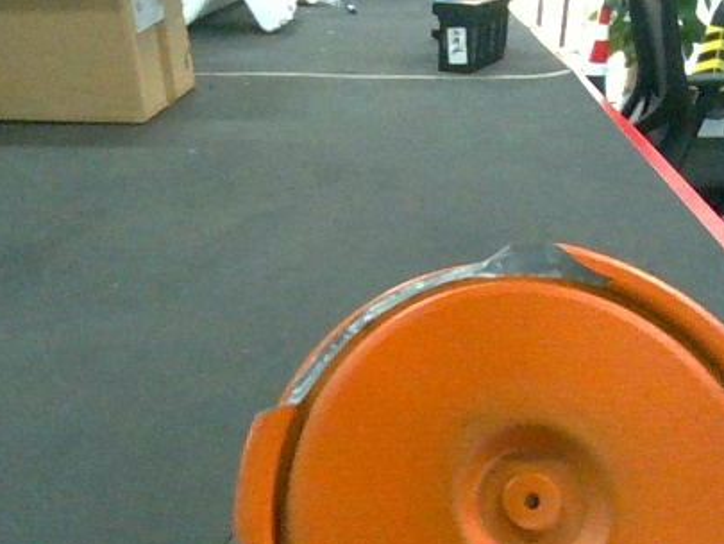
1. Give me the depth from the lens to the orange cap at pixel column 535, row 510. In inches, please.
That's 2.5 inches.
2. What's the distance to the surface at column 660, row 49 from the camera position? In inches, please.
About 74.5 inches.
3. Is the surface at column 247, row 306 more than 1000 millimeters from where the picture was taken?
No
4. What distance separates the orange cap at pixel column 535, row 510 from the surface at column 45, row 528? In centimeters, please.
About 43.4 centimeters.
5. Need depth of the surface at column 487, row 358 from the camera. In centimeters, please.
Roughly 6.6 centimeters from the viewpoint.
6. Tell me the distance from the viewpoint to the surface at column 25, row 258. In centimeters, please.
The camera is 76.0 centimeters from the surface at column 25, row 258.
